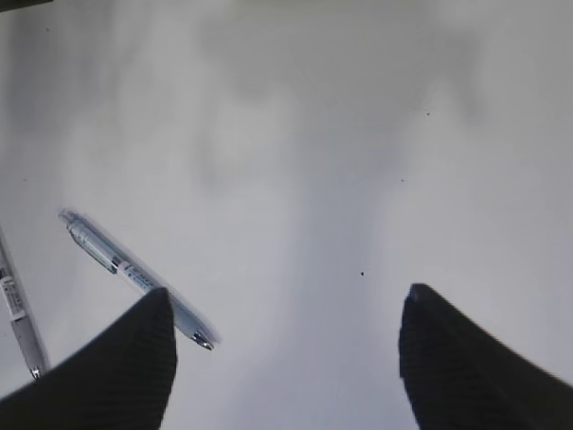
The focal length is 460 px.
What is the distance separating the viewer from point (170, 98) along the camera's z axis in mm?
318

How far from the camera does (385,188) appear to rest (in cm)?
28.9

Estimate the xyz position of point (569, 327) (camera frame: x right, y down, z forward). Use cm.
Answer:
(16.4, 6.5, 27.3)

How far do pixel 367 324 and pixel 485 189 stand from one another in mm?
112

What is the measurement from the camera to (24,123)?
1.158 ft

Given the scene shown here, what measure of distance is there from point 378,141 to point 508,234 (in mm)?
93

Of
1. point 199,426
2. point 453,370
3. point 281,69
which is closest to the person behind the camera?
point 453,370

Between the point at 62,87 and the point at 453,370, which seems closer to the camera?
the point at 453,370

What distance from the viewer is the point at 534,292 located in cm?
27.5

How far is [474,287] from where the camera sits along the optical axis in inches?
11.17

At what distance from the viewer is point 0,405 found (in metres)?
0.071

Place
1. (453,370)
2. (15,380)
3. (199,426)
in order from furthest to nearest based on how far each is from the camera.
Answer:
(15,380), (199,426), (453,370)

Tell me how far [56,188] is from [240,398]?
0.677 feet

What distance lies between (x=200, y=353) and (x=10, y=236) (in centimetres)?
17.8

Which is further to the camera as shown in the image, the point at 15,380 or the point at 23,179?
the point at 15,380

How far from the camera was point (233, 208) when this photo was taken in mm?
318

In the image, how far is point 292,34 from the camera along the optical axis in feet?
0.951

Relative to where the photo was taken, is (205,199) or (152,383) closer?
(152,383)

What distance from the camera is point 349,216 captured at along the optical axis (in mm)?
298

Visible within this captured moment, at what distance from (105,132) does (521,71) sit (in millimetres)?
273

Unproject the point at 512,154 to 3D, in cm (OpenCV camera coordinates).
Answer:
(13.0, -3.5, 26.7)

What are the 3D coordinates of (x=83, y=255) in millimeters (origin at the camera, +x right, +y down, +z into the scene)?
(-153, 30, 355)

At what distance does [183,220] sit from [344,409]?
17.0 cm
